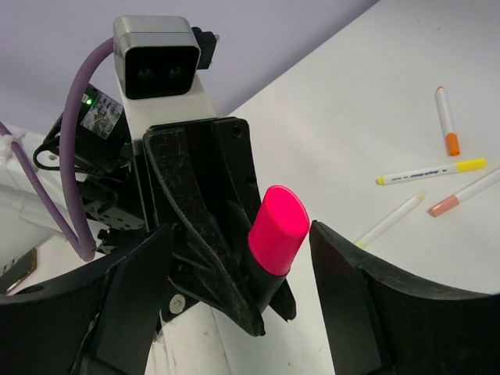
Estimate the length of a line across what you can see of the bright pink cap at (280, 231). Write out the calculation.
Real size ≈ 2.3 cm
Edge pixels: (255, 219), (302, 242)
Size in pixels = √((302 − 255)² + (242 − 219)²) = 52 px
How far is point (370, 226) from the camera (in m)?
0.394
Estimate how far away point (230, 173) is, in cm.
18.6
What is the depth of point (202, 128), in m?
0.191
